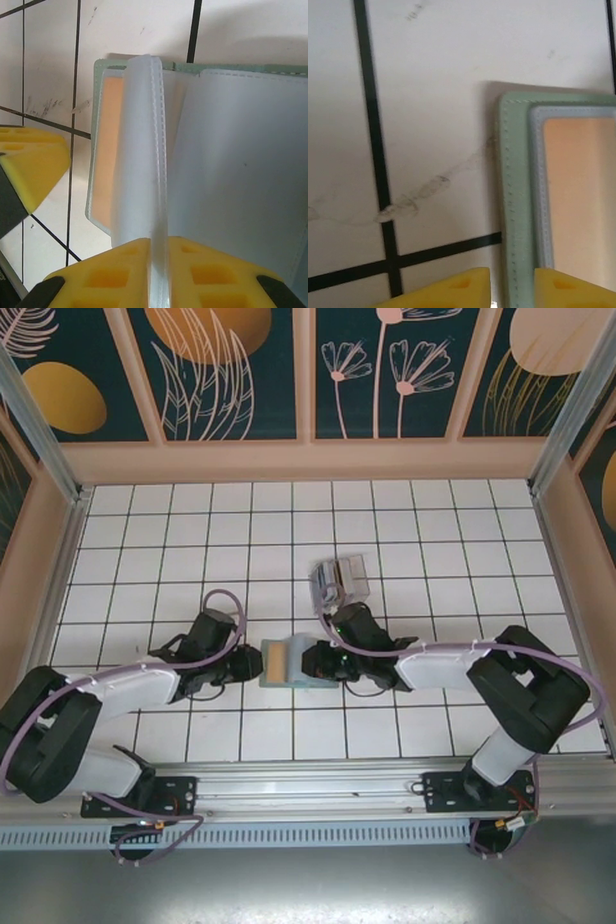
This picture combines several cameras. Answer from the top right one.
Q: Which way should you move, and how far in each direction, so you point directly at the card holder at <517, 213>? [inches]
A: right 0.1; up 0.4
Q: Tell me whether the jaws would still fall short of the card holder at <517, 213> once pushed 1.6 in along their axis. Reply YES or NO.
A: NO
